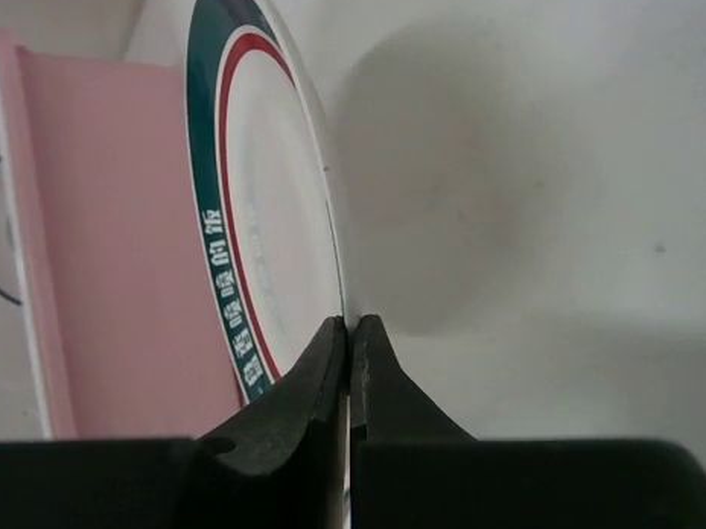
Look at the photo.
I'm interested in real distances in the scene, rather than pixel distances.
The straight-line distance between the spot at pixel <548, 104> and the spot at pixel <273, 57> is 88 millimeters.
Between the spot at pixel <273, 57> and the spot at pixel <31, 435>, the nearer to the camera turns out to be the spot at pixel <273, 57>.
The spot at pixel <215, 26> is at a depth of 223 millimeters.
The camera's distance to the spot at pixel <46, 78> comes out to 461 millimeters.
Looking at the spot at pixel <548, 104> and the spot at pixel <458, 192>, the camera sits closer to the spot at pixel <548, 104>.
